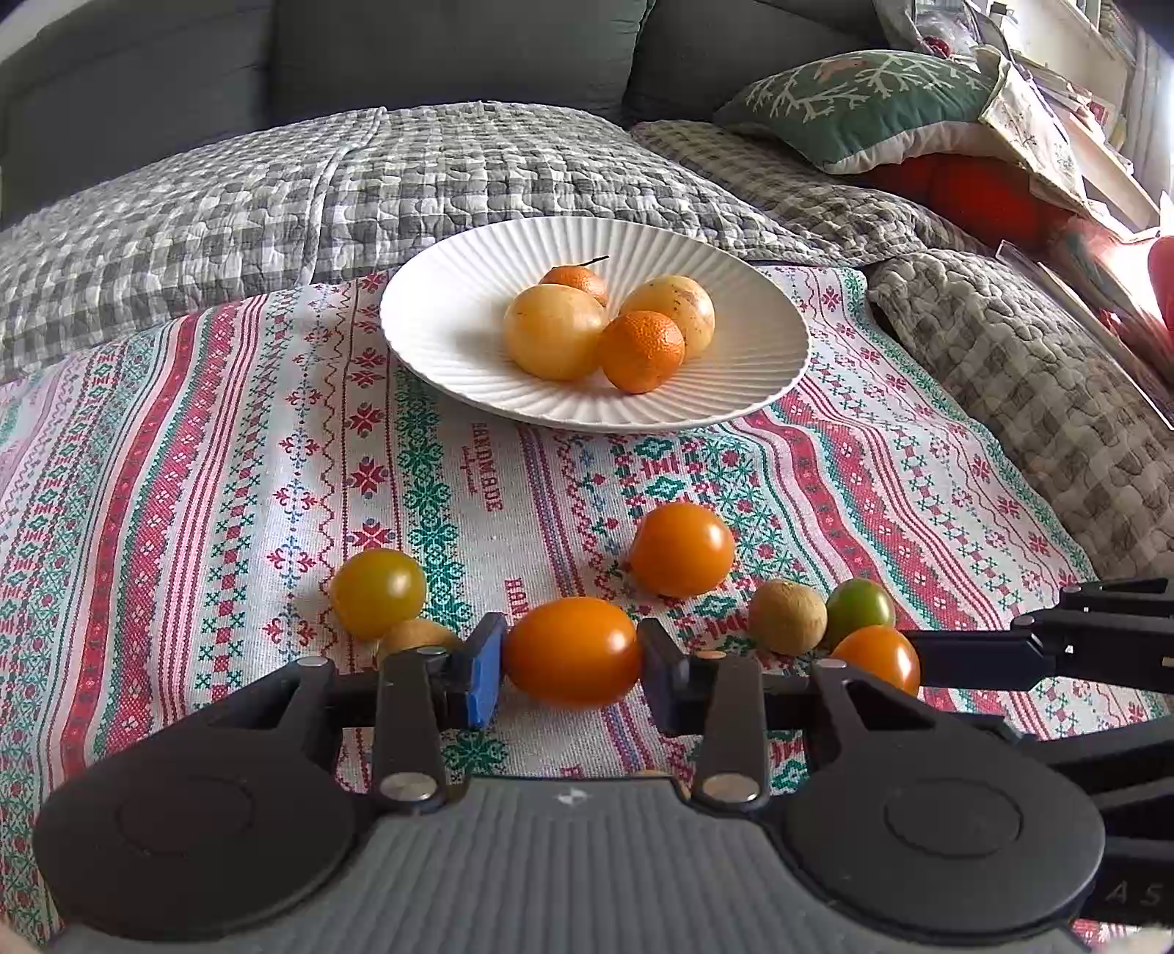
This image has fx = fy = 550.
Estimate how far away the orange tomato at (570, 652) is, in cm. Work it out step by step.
Real size ≈ 3.0 cm
Opposite edges: (561, 598), (580, 710)
Size in pixels = √((580 − 561)² + (710 − 598)²) = 114 px
Distance from the camera = focal length × real size / size in pixels = 550 × 3.0 / 114 = 14.5 cm
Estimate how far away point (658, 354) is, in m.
0.224
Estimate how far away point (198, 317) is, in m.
0.276
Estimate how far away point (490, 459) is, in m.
0.216
